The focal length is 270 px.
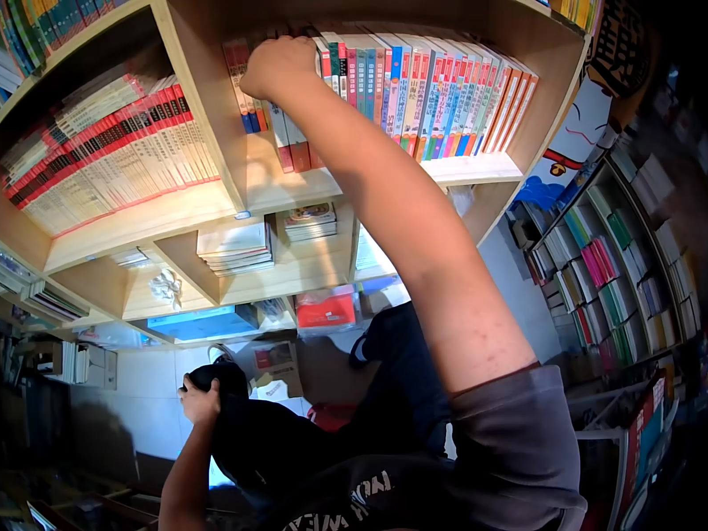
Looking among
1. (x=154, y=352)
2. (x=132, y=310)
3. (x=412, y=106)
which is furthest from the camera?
(x=154, y=352)

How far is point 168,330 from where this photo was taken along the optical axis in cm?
84.8

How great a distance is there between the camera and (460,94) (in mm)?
374

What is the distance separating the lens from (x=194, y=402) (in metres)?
0.48

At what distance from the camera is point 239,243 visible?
0.65m

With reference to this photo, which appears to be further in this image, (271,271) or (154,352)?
(154,352)

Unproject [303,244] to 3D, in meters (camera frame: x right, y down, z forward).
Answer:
(-0.157, -0.066, 0.833)

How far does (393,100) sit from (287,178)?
229 millimetres

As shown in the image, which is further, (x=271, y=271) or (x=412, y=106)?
(x=271, y=271)

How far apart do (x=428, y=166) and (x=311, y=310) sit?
643mm

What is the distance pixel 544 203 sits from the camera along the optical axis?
3.507ft

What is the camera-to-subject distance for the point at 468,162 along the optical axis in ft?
1.70

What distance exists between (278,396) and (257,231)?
676 mm

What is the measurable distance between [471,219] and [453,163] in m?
0.32

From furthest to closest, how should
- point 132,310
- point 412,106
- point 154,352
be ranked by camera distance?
point 154,352
point 132,310
point 412,106

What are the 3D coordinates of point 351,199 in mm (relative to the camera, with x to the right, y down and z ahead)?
(-1, -65, 266)

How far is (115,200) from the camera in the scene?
388mm

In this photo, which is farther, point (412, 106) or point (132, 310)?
point (132, 310)

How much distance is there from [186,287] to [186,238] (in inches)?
9.69

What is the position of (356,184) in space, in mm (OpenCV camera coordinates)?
(3, -77, 253)

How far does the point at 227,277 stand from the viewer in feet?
2.51

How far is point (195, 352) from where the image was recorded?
1078mm

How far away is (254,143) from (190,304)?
533mm
